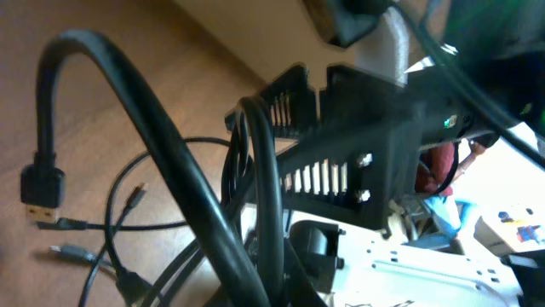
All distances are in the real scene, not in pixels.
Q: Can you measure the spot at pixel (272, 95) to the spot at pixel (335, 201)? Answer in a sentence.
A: The estimated distance from the spot at pixel (335, 201) to the spot at pixel (272, 95) is 11.0 centimeters.
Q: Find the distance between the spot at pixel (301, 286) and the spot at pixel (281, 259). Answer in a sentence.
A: The distance separating the spot at pixel (301, 286) and the spot at pixel (281, 259) is roughly 1.3 centimeters.
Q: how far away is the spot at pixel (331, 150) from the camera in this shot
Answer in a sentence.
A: The camera is separated from the spot at pixel (331, 150) by 13.0 centimeters.
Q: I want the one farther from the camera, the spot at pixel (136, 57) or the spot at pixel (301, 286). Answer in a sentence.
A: For the spot at pixel (136, 57) versus the spot at pixel (301, 286), the deeper object is the spot at pixel (136, 57).
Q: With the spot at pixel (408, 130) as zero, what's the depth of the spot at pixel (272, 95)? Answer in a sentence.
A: Depth-wise, the spot at pixel (272, 95) exceeds the spot at pixel (408, 130) by 8.9 centimeters.
